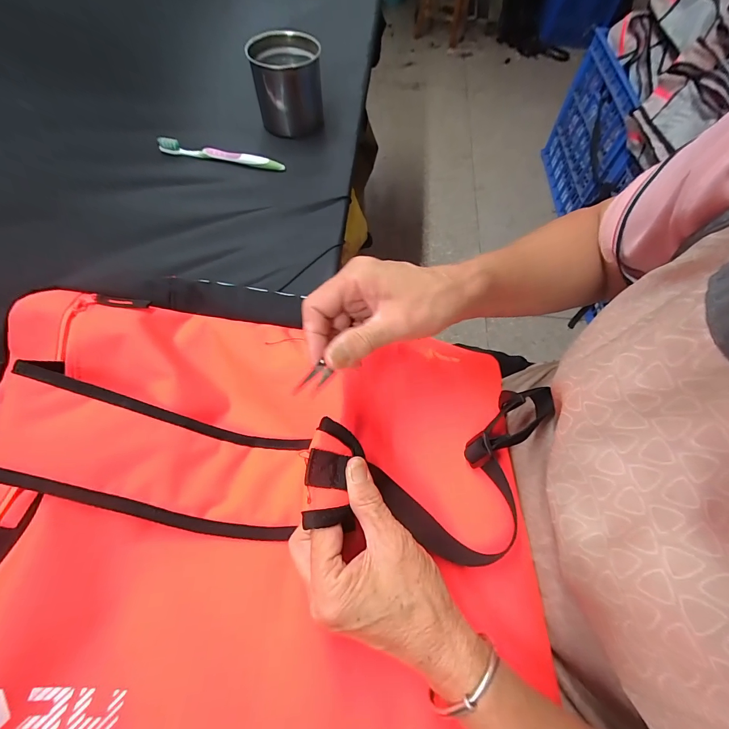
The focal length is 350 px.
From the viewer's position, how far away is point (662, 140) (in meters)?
0.972

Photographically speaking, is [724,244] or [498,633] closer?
[724,244]

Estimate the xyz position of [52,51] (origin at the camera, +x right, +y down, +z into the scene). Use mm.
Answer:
(-824, -826, 912)

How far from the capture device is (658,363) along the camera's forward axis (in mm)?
158

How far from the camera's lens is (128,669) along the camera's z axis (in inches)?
8.96

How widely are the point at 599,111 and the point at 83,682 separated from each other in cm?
195.8

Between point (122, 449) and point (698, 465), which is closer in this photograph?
point (698, 465)

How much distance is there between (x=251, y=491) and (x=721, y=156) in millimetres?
372

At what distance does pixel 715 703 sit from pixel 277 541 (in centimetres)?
24.7

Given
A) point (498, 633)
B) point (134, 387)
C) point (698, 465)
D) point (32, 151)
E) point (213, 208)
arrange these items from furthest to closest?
1. point (32, 151)
2. point (213, 208)
3. point (134, 387)
4. point (498, 633)
5. point (698, 465)

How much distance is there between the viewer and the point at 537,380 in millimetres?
387

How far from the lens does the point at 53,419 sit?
258mm

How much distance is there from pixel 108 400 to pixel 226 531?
0.139 metres

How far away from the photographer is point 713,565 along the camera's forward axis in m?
0.149

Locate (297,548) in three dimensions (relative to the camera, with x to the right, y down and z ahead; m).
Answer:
(-0.046, 0.127, 0.238)

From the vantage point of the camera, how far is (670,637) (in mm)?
147

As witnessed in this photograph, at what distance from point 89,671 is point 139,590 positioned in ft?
0.154

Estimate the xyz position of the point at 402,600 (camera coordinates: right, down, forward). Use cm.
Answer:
(2.2, 13.7, 20.0)

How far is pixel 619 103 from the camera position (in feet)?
4.161

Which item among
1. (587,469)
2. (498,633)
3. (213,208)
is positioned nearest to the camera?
(587,469)

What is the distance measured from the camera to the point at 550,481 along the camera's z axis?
22.4cm

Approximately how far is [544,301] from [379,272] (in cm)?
18.5

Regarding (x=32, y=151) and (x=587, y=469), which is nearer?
(x=587, y=469)
